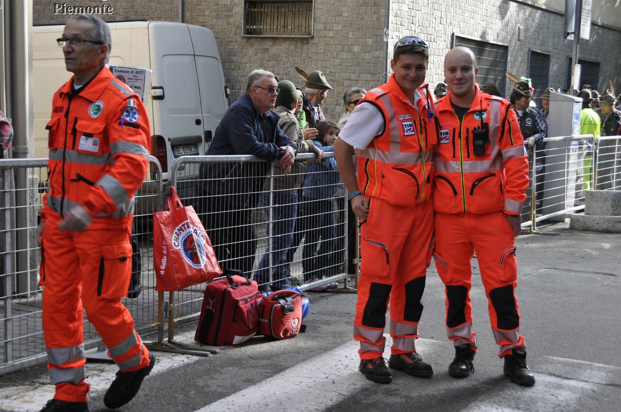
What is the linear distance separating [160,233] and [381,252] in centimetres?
146

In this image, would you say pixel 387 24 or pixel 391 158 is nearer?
pixel 391 158

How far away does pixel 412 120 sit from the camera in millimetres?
4735

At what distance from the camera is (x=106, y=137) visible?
12.8 ft

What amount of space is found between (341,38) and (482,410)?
10.1 metres

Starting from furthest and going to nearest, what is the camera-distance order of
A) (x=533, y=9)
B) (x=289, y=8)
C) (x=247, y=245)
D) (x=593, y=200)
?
1. (x=533, y=9)
2. (x=289, y=8)
3. (x=593, y=200)
4. (x=247, y=245)

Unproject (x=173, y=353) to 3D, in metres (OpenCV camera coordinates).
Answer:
(-0.95, 1.02, 5.29)

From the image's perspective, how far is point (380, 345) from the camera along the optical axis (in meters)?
4.77

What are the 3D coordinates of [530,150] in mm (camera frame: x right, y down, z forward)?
(3222, -820, 11132)

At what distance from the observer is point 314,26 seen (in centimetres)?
1365

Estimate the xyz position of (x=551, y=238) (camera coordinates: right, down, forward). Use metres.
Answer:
(3.47, 0.47, 10.92)

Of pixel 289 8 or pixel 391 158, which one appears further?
pixel 289 8

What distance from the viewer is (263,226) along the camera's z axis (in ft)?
20.9

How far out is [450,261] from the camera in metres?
4.87

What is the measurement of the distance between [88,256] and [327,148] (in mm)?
4018

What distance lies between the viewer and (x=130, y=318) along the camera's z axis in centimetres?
406

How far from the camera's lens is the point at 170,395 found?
4.44 meters

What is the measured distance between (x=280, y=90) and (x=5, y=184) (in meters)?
3.39

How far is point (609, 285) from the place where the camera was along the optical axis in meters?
7.78

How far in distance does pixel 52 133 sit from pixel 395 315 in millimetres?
2394

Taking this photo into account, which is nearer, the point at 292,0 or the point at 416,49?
the point at 416,49

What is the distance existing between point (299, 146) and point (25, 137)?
2.48 m

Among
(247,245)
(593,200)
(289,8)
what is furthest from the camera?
(289,8)
